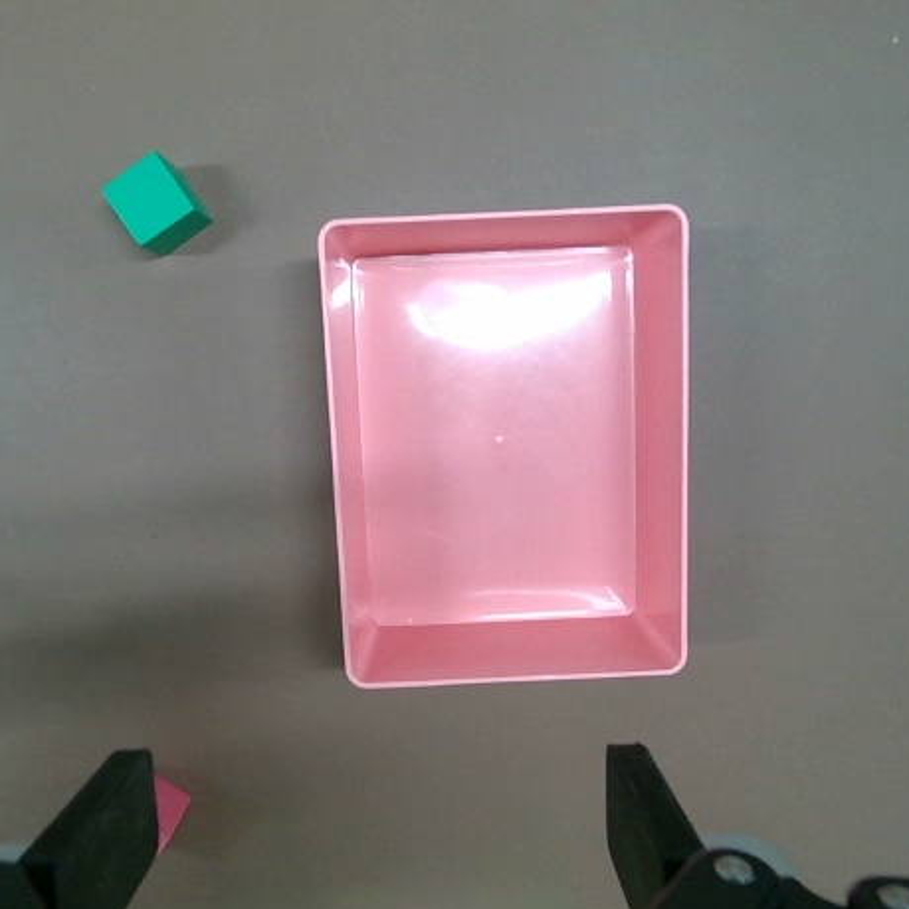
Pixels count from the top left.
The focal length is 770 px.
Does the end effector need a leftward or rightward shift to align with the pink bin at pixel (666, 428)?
right
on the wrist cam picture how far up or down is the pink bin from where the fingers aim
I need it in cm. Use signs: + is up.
+5.0
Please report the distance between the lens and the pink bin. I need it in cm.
55.4
